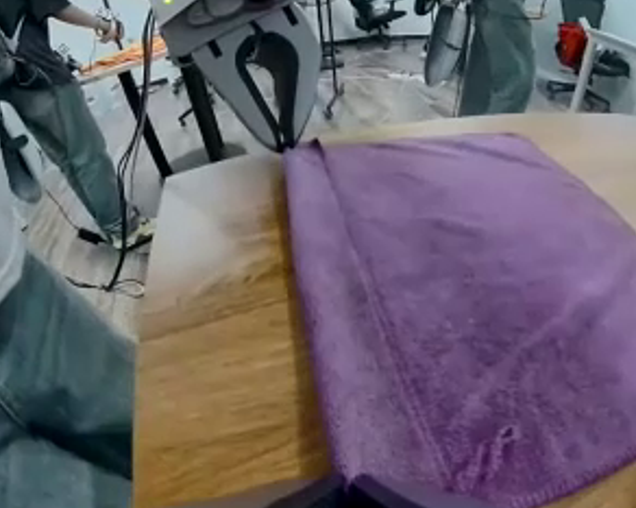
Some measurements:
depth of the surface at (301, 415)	13.1 cm.
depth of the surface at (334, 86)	288.9 cm.
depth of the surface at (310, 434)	12.3 cm.
